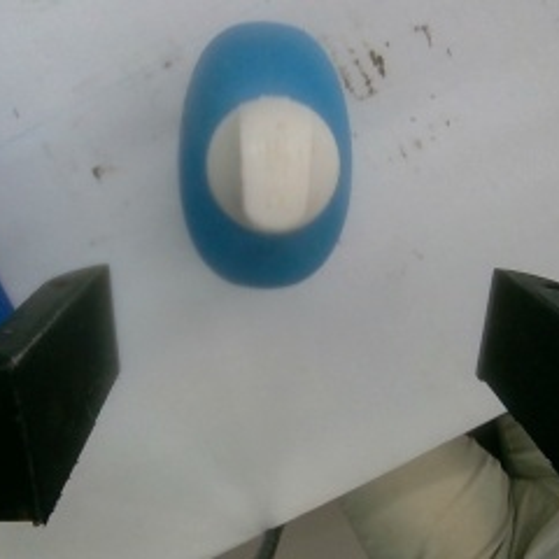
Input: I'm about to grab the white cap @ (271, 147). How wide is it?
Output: 3.1 cm
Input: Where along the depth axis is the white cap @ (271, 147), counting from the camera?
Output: 11.5 cm
